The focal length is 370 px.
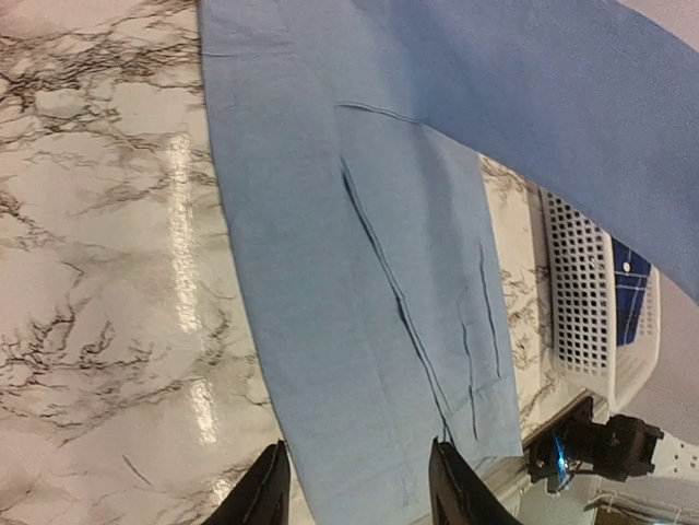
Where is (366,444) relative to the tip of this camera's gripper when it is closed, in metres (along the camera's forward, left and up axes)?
(0.188, -0.007, -0.091)

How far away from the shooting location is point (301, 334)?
0.257m

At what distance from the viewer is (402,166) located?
12.20 inches

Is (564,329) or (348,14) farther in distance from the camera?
(564,329)

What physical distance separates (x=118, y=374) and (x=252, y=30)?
27.1cm

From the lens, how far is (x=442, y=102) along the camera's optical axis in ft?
0.937

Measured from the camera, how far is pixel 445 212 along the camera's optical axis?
0.334 meters

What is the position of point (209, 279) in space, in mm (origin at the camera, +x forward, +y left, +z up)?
(228, 96, -6)

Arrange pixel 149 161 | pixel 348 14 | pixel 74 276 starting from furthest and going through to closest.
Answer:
pixel 348 14 > pixel 149 161 > pixel 74 276

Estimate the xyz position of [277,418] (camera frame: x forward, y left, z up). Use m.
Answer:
(0.245, 0.056, -0.106)

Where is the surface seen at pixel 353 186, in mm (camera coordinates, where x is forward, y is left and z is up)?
(281, 2, 64)

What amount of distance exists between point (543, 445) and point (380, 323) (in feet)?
1.087

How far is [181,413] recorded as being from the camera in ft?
0.693

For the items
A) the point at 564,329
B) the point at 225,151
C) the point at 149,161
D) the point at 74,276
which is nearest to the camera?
the point at 74,276

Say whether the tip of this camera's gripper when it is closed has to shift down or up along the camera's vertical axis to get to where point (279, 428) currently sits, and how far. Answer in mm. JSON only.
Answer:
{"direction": "down", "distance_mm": 61}

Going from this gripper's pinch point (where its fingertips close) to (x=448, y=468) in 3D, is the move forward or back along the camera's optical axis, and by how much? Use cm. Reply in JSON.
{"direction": "back", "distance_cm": 1.8}

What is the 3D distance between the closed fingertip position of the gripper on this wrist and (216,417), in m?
0.168

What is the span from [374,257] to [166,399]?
0.185 meters

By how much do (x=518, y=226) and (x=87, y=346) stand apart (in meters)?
0.435

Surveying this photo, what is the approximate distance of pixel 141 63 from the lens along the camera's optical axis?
0.669 feet

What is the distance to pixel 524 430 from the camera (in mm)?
405

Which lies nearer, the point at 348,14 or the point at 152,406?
the point at 152,406

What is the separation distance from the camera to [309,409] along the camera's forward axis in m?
0.257

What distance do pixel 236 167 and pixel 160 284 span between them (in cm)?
9.4

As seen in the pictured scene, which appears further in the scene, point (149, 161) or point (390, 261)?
point (390, 261)

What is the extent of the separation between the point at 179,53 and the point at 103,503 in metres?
0.323

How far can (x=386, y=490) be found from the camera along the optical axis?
29.0 centimetres
